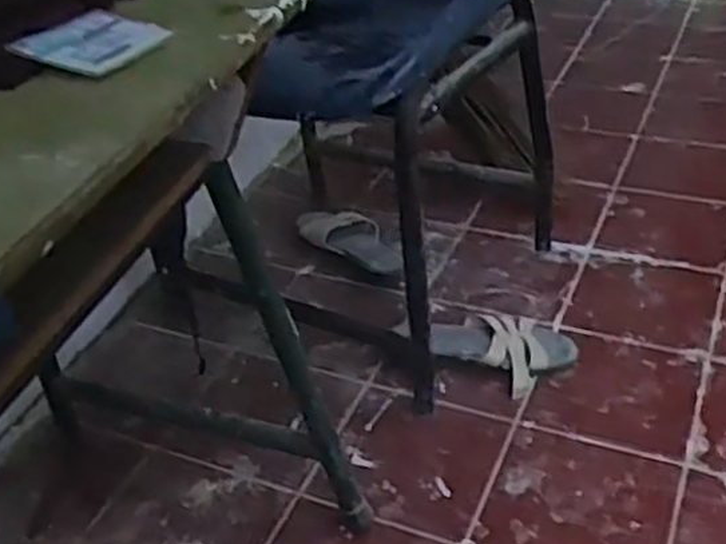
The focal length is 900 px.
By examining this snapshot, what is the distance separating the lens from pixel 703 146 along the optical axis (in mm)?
1715

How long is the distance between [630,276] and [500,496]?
0.493m

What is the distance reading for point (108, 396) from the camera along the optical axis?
113.7cm

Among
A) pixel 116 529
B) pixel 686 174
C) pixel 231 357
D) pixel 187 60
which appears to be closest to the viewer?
pixel 187 60

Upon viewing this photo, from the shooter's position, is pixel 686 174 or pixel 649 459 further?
pixel 686 174

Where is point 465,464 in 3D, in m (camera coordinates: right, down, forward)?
(0.125, 0.234, 1.098)

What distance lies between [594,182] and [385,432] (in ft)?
2.352

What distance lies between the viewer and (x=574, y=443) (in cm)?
111.9

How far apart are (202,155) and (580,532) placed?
23.38 inches

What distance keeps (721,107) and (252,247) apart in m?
1.339

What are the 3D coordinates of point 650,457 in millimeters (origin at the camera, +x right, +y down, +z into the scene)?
(343, 222, 1085)

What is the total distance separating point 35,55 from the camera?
1.857 feet

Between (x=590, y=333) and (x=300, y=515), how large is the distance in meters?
0.492

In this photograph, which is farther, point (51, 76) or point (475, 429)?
point (475, 429)

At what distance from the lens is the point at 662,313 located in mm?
1310

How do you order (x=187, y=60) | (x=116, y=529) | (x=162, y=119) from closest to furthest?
(x=162, y=119), (x=187, y=60), (x=116, y=529)

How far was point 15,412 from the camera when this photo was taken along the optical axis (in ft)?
3.903

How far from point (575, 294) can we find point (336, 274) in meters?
0.396

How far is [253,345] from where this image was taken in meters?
1.318

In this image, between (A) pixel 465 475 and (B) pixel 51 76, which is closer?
(B) pixel 51 76

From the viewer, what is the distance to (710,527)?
0.997m

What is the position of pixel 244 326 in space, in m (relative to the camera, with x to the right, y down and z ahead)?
(-0.170, 0.078, 1.290)

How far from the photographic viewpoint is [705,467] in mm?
1067
